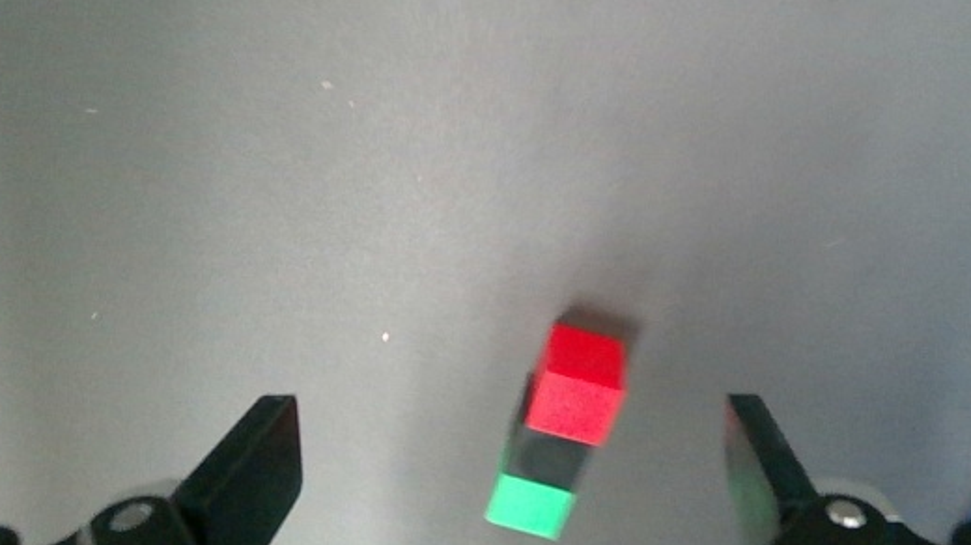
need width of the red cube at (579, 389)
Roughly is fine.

0.04 meters

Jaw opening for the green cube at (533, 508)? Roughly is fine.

0.04 meters

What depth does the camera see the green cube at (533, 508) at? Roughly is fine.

0.34 meters

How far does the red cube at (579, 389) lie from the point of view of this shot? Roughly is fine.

0.31 meters

